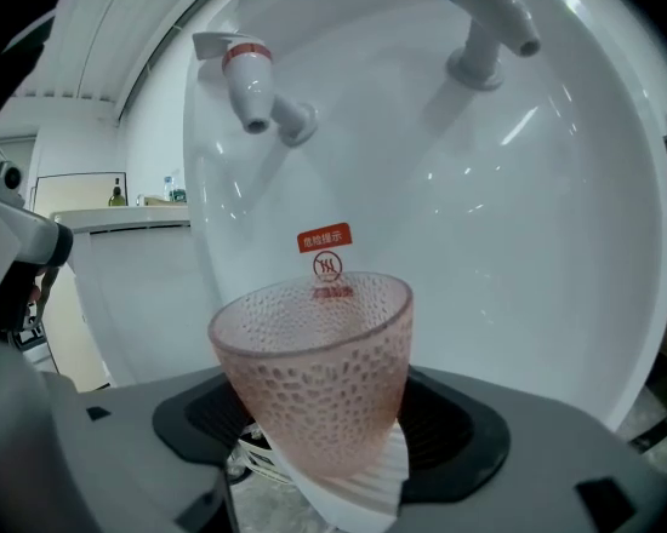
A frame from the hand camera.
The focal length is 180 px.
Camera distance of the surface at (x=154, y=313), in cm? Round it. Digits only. 37
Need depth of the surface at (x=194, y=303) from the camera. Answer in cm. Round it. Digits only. 49
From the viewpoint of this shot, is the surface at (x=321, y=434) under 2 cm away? No.
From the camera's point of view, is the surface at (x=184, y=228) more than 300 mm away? Yes.
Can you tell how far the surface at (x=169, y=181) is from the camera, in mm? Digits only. 533
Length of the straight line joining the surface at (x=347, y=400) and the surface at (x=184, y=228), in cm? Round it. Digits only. 65
